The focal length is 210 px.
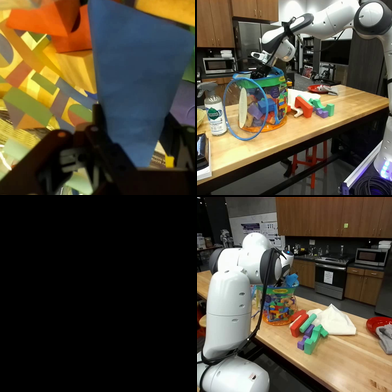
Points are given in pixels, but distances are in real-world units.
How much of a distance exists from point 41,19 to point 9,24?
49mm

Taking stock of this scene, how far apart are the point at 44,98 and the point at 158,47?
133 millimetres

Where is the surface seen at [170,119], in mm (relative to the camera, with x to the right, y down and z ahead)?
(49, 14, 144)

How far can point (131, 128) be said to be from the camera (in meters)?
0.150

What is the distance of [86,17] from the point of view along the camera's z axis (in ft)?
0.592

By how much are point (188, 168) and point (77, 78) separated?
0.481 ft

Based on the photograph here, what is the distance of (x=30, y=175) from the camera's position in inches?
3.41

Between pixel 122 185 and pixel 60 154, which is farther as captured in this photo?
pixel 60 154

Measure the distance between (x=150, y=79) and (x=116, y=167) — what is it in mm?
75

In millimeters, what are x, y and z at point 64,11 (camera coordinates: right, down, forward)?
(-28, -72, 176)

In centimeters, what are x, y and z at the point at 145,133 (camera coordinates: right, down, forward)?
(3.4, 2.6, 15.2)

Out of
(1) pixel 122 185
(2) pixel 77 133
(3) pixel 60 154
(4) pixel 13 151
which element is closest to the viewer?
(1) pixel 122 185

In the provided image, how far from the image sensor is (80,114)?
0.245 metres

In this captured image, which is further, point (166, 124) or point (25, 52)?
point (25, 52)

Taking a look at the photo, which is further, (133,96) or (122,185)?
(133,96)

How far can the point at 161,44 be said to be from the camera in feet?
0.459

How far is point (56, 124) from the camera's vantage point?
0.213m

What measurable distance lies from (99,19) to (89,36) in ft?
0.180

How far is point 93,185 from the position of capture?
110 mm

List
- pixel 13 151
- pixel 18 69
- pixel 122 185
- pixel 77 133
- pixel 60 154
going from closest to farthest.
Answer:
pixel 122 185, pixel 60 154, pixel 77 133, pixel 13 151, pixel 18 69

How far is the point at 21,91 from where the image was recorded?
21.0 cm

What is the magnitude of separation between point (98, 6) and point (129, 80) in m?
0.051

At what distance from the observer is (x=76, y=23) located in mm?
196
